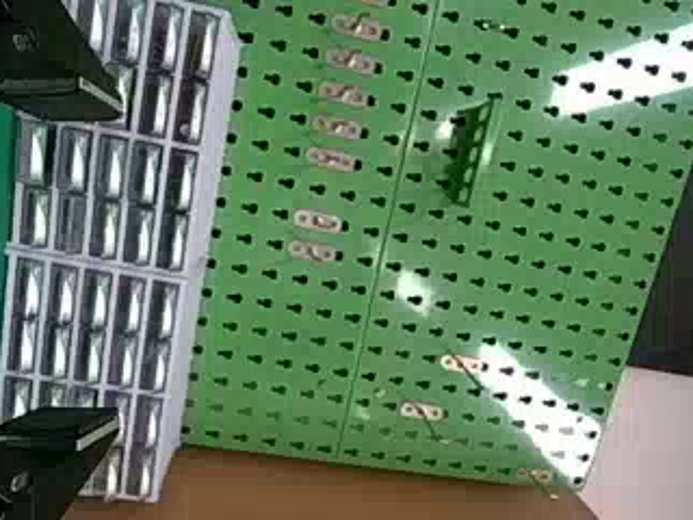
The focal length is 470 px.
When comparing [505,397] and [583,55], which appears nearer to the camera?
[583,55]

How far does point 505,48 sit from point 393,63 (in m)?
0.18

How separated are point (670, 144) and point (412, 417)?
2.070 ft

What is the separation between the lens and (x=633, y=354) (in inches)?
35.96

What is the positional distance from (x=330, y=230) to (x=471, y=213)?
23.0 cm

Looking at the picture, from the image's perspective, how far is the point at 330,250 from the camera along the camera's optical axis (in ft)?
2.47

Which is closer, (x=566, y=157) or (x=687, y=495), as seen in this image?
(x=566, y=157)

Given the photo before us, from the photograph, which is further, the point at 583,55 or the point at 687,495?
the point at 687,495

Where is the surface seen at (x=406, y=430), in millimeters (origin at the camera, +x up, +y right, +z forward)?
(-302, 105, 827)

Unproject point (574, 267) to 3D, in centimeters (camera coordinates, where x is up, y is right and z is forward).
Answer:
(-1.3, 38.9, 80.2)

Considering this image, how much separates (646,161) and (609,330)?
29.5 centimetres

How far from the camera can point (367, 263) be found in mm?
777

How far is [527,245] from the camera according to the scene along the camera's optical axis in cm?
78.7

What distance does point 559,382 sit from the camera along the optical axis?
84.3 cm

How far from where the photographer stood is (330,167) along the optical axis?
72.9 centimetres

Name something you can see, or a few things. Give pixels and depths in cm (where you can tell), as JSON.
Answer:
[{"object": "drawer cabinet", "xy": [182, 278]}, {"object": "green pegboard", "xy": [295, 313], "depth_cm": 76.6}]

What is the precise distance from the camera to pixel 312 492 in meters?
0.77

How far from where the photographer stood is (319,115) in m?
0.71
